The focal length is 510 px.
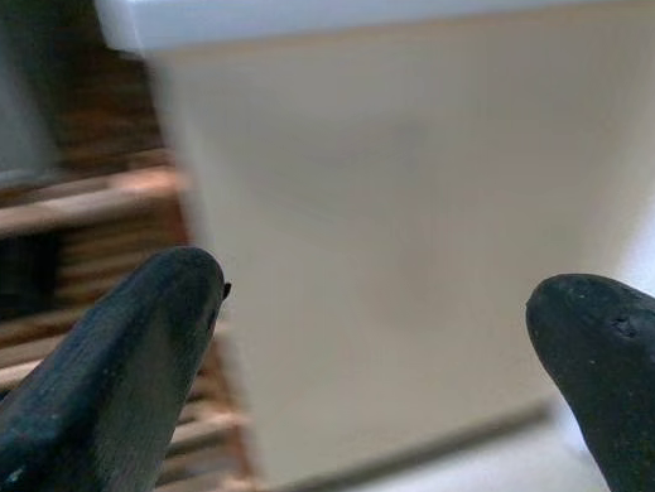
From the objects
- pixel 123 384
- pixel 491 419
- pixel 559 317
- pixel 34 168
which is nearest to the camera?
pixel 123 384

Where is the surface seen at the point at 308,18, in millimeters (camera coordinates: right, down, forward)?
(-13, -161, 359)

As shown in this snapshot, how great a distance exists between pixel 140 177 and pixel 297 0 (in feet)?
0.72

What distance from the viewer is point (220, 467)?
81.9 cm

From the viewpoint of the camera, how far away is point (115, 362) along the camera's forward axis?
0.07 m

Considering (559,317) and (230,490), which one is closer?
(559,317)

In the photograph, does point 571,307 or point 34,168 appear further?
point 34,168

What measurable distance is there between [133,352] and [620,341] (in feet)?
0.22

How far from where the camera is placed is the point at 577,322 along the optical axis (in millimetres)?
81

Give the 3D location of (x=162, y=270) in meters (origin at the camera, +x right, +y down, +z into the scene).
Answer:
(-0.027, 0.004, 0.086)

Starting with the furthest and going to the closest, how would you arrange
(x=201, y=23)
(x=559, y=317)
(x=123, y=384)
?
(x=201, y=23) > (x=559, y=317) > (x=123, y=384)

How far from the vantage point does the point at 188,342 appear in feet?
0.29

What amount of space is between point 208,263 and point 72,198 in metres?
0.42

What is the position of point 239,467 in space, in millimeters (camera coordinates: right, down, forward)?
(-138, 347, 805)

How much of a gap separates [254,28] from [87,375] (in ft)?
1.11

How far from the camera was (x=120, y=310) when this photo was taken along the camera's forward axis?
73 millimetres

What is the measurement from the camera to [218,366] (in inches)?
24.37

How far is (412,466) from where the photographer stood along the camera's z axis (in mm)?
830

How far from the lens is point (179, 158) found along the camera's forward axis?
1.367 ft

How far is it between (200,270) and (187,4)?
0.983 ft

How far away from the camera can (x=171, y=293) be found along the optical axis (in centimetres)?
8.0

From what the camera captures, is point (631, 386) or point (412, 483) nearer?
point (631, 386)
